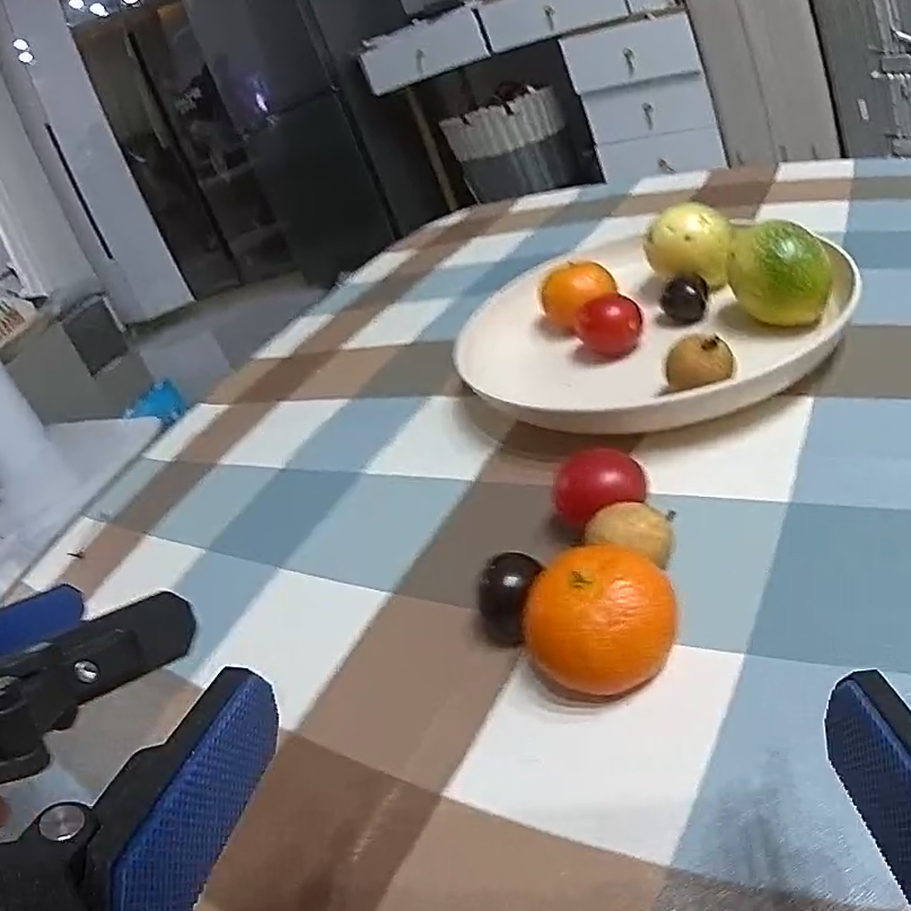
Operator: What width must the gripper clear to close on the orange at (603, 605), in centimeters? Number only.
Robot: 4.1
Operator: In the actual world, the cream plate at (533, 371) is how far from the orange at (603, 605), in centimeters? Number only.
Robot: 19.3
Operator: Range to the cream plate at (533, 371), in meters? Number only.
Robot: 0.346
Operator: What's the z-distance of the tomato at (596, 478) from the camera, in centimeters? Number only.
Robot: 23.0
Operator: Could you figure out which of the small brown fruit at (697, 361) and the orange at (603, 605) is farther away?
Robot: small brown fruit
